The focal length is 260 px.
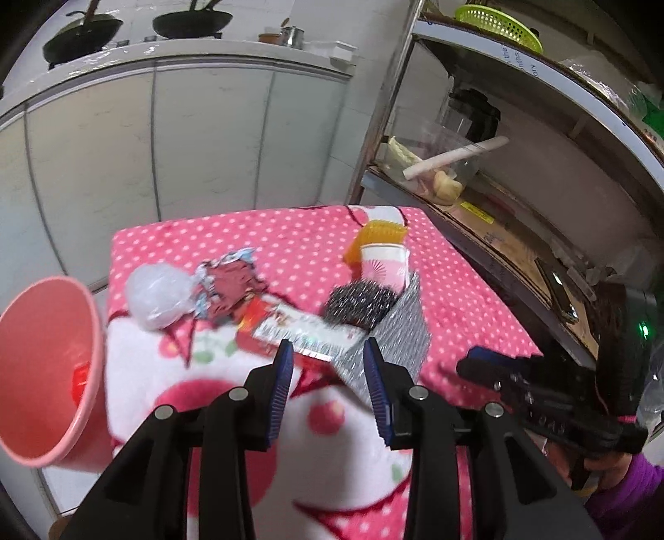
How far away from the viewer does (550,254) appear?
1.716ft

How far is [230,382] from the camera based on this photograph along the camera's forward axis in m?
0.183

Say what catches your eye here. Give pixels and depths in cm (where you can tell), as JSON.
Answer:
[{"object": "red-and-white wrapper", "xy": [286, 328], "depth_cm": 20.4}, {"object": "pink bin", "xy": [45, 373]}, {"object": "clear plastic wad", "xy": [162, 295]}]

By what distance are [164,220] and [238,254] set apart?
69.6 cm

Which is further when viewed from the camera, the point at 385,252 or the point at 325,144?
the point at 325,144

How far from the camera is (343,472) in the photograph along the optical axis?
5.98 inches

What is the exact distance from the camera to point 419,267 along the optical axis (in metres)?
0.360

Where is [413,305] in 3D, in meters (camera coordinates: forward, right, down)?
(0.223, 0.075, 0.021)

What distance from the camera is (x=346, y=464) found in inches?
6.20

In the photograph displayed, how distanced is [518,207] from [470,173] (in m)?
0.351

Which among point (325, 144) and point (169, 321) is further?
point (325, 144)

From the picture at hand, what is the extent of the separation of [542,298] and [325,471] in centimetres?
46.9

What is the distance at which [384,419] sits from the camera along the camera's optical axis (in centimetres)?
7.4

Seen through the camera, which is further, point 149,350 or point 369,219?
point 369,219

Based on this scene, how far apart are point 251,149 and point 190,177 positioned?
9.44 inches

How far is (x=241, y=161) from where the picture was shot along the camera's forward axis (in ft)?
2.615

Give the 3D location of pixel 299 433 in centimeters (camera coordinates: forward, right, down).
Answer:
(16.9, -2.3, 11.4)

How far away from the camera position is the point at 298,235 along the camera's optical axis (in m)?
0.333
